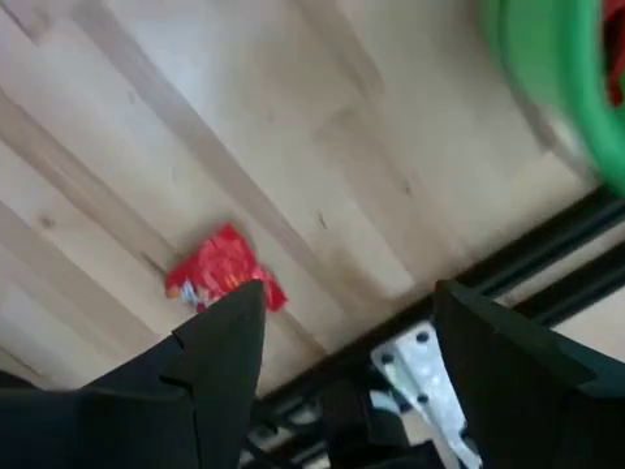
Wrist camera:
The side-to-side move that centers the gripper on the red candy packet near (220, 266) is 8 cm to the left.
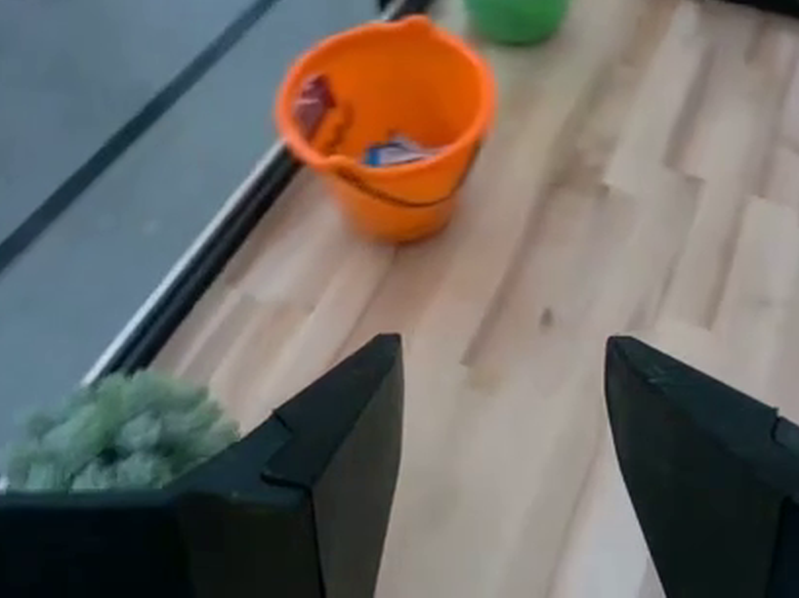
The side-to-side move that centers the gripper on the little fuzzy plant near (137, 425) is 19 cm to the left.
